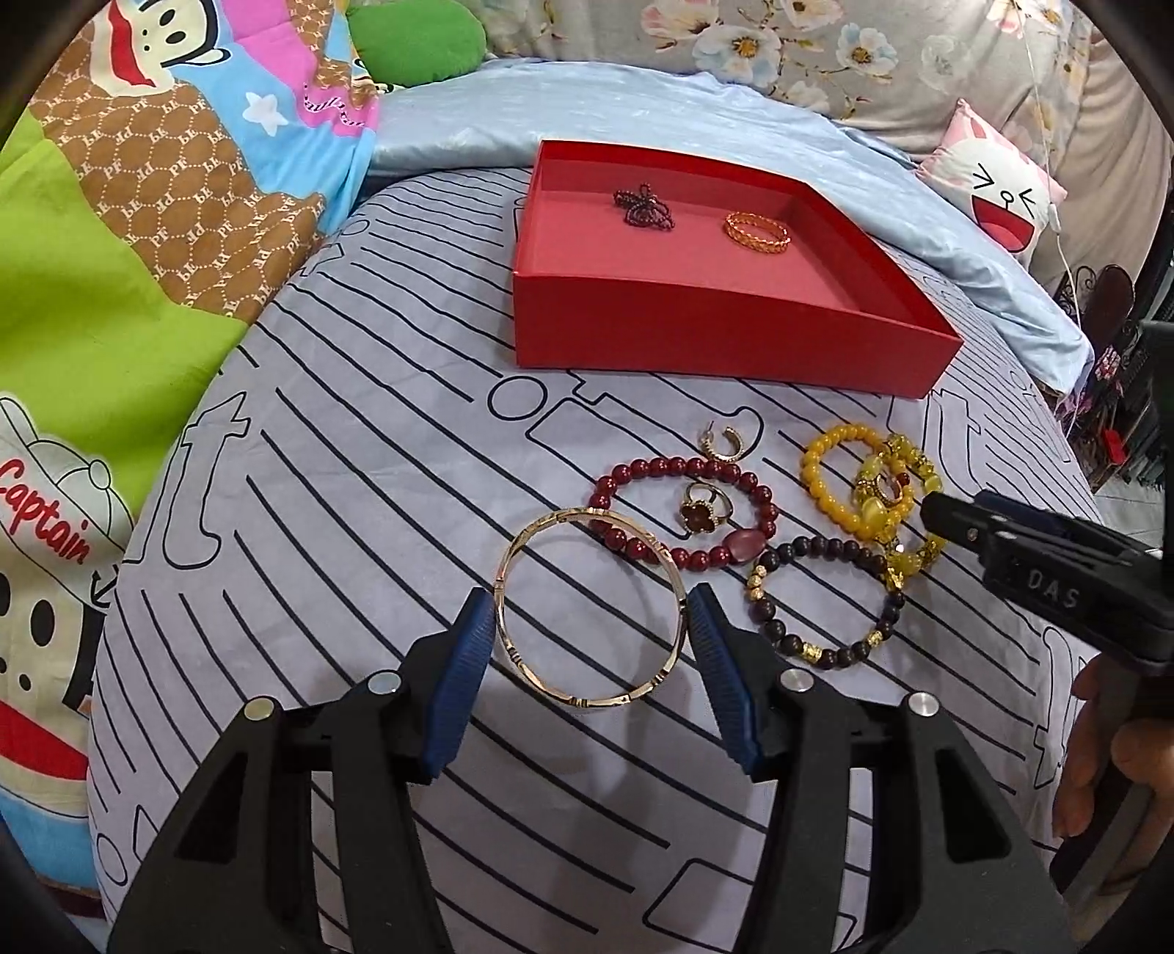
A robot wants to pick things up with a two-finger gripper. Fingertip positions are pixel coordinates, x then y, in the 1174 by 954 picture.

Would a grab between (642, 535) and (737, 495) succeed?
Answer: Yes

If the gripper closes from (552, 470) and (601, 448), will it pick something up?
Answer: No

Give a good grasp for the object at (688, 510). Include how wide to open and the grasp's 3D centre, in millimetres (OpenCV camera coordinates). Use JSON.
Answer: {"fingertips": [[668, 526], [715, 504]], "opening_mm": 22, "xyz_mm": [38, 14, 161]}

